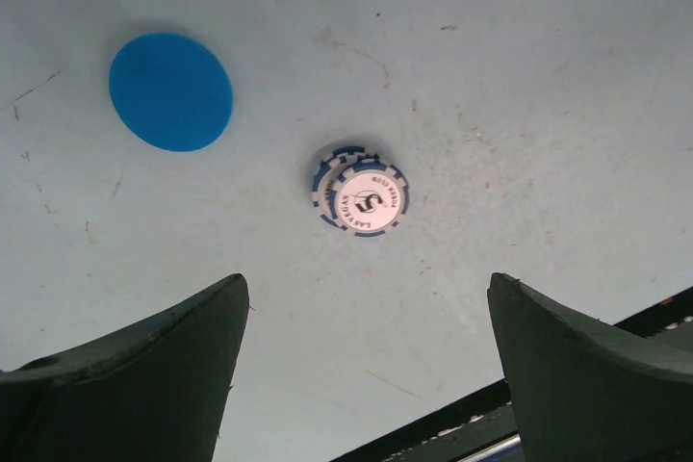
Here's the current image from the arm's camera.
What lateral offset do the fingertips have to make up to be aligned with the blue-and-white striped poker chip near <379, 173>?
6 mm to the right
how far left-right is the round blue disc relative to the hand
86 mm to the left
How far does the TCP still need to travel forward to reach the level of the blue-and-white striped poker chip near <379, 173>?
67 mm
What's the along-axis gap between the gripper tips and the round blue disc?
82 mm
